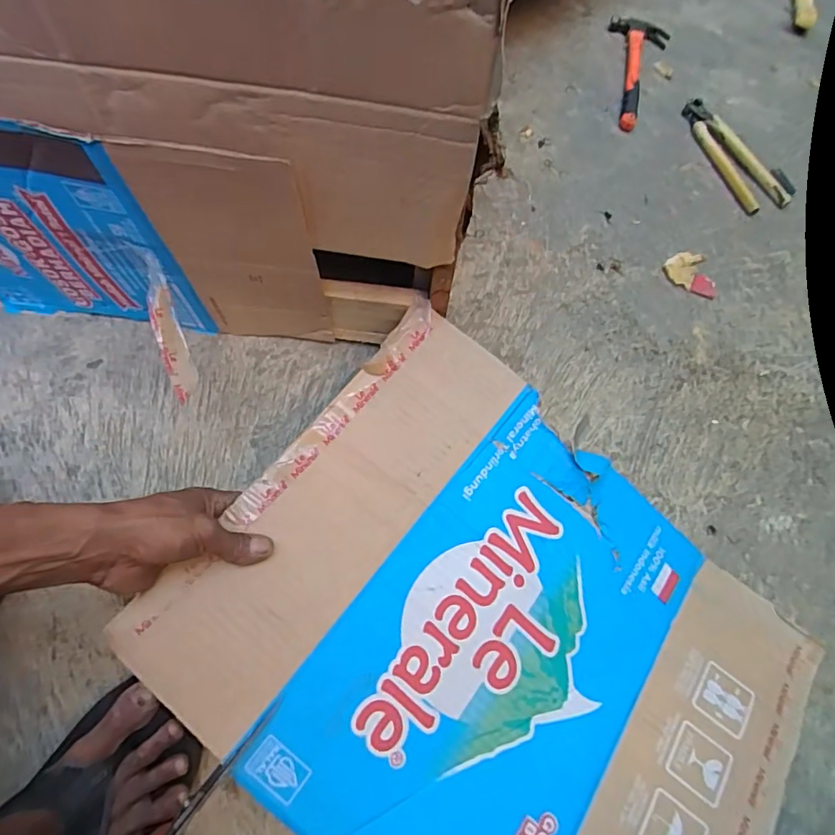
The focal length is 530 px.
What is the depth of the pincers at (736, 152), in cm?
80.4
